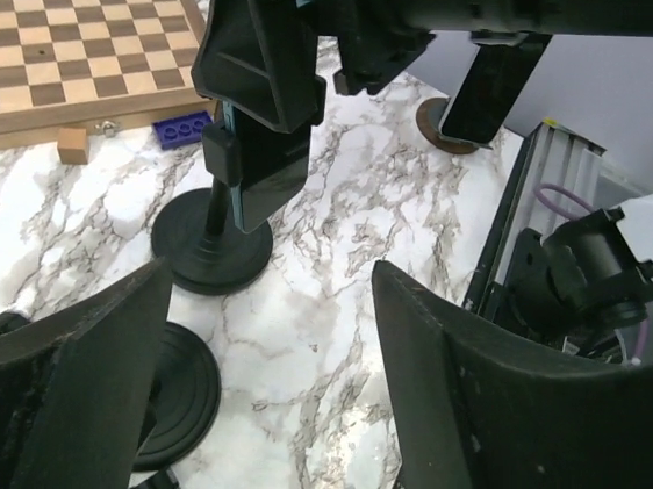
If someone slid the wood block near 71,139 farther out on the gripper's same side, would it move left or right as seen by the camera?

left

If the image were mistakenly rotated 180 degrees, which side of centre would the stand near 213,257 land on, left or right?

right

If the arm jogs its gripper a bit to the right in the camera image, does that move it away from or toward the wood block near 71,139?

away from

